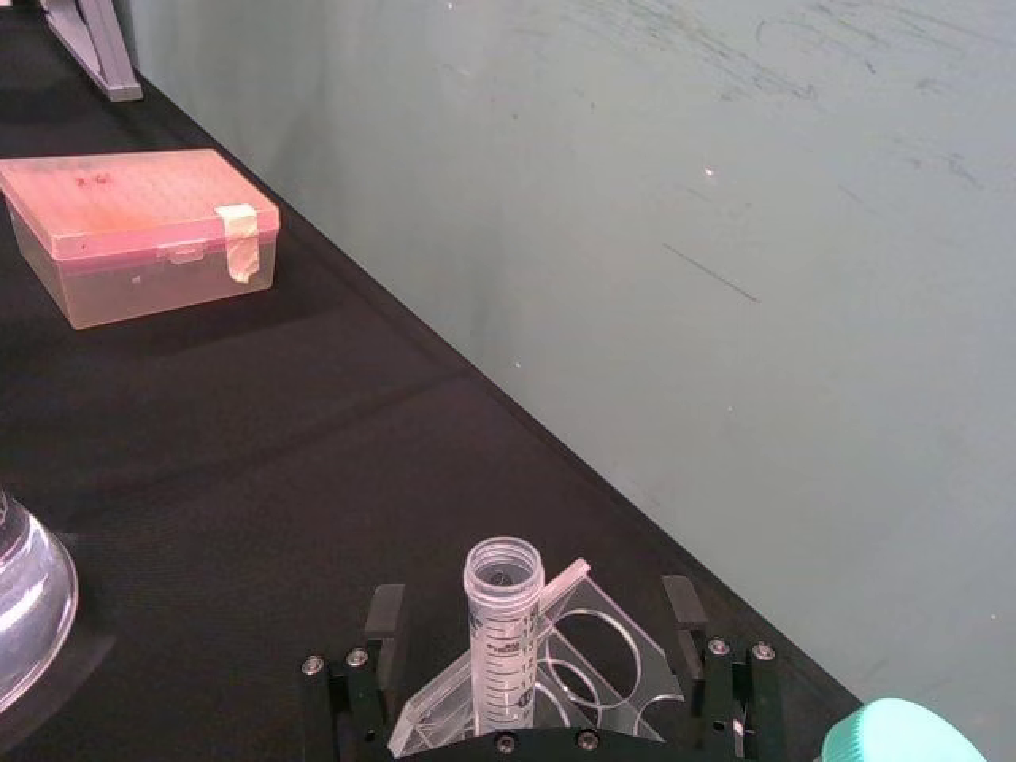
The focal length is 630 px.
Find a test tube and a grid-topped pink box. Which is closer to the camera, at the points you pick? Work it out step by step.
Test tube: pixel (502, 575), depth ≈ 14.9 cm
Grid-topped pink box: pixel (124, 234), depth ≈ 30.5 cm
Depths: 14.9 < 30.5
Answer: test tube
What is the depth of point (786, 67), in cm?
52.3
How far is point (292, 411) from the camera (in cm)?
32.0
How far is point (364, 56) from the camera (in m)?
0.859
